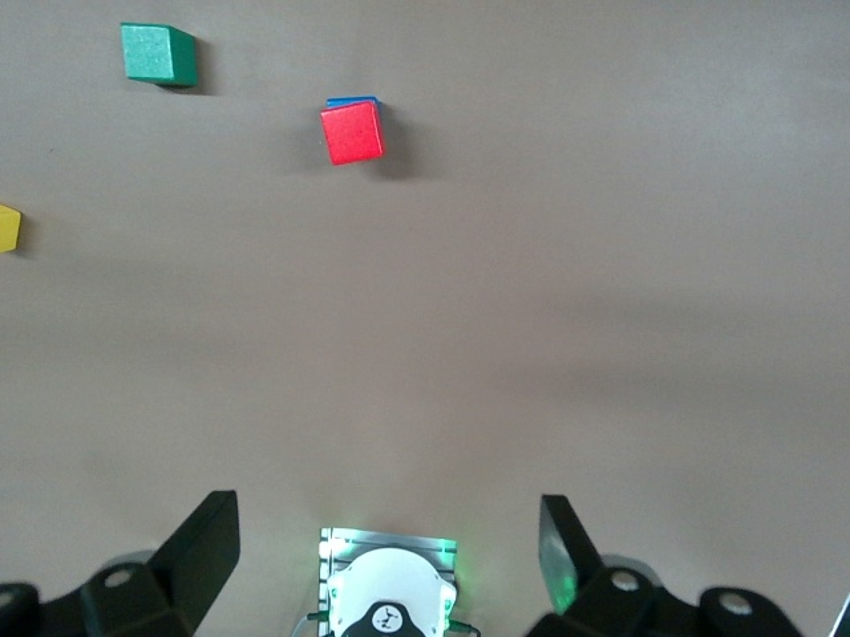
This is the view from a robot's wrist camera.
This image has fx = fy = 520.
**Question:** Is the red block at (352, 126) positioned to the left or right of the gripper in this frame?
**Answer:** Left.

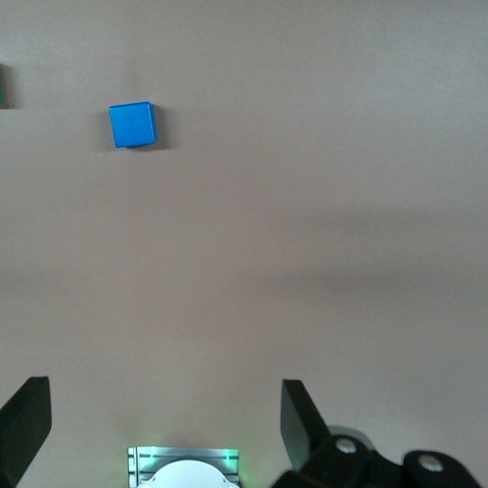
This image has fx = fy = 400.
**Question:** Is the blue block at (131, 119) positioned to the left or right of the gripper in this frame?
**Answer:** Left.

